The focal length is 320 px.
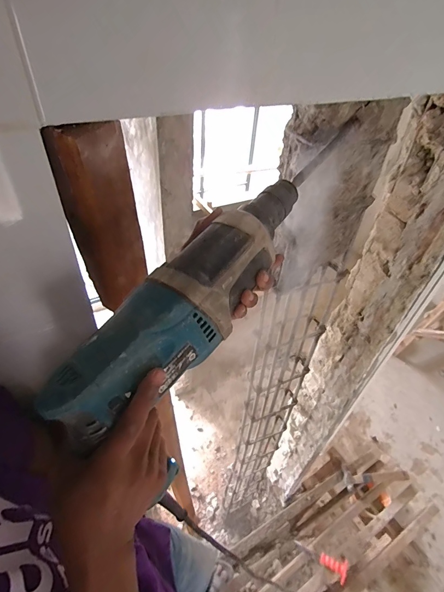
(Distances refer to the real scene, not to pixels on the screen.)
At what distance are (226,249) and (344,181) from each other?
0.336m

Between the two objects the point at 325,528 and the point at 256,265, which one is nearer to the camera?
the point at 256,265

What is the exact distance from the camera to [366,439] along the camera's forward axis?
8.074 ft

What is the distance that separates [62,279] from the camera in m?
0.330

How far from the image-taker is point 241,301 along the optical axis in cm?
32.7

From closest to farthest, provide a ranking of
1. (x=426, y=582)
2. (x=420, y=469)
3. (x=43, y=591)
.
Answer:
(x=43, y=591), (x=426, y=582), (x=420, y=469)

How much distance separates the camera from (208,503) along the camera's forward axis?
204.2cm

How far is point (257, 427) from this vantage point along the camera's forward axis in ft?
4.094

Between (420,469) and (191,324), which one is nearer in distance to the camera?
(191,324)

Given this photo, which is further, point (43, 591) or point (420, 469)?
point (420, 469)

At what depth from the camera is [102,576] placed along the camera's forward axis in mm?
260

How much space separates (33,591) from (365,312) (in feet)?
3.064

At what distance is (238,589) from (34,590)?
123.5cm

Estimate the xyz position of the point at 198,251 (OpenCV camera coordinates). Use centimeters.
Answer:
(-2.3, -4.2, 30.2)

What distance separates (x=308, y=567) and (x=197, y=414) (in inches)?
54.64

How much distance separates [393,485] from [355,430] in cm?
109.2

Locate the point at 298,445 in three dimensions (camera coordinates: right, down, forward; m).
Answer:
(0.380, 0.742, 1.582)

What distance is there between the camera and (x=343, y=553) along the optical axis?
4.336ft

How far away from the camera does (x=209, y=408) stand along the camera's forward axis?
2535 mm

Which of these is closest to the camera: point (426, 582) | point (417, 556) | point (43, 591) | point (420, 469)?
point (43, 591)

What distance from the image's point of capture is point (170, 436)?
815 millimetres

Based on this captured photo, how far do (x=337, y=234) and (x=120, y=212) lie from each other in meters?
0.421

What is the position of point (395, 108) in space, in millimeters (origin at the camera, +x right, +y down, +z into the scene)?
(253, -274, 461)
